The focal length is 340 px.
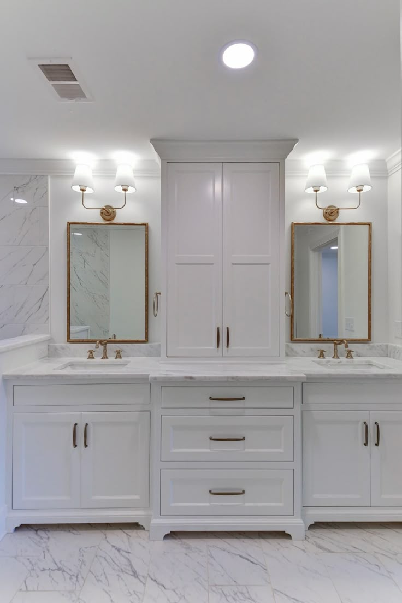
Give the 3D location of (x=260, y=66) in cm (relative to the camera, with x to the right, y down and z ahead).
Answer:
(27, -105, 154)

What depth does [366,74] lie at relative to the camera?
1.59 m

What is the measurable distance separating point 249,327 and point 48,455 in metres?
1.44

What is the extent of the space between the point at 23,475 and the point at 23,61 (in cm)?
213

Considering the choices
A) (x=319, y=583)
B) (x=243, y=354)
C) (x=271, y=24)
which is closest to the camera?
(x=271, y=24)

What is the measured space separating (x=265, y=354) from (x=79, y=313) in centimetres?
141

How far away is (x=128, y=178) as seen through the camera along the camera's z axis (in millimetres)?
2457

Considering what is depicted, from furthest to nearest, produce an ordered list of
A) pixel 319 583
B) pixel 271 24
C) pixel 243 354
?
pixel 243 354
pixel 319 583
pixel 271 24

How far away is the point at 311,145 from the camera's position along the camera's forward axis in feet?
7.57

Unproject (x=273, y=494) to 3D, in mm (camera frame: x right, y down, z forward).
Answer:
(409, 1087, 1939)

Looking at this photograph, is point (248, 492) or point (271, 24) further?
point (248, 492)

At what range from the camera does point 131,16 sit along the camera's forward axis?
4.17ft

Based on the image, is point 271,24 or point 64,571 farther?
point 64,571

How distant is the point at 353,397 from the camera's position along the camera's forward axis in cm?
203

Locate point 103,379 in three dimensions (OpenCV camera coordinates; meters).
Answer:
(-0.57, 0.46, 2.01)

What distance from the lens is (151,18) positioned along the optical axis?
4.20 feet

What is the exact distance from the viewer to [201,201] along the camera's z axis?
7.57 ft

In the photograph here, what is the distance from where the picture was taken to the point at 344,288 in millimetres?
2604

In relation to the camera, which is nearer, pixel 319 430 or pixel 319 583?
pixel 319 583

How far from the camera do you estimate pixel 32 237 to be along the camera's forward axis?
260 centimetres

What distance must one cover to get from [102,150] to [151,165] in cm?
37

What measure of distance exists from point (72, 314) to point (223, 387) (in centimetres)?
133

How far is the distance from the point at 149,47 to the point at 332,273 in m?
1.87
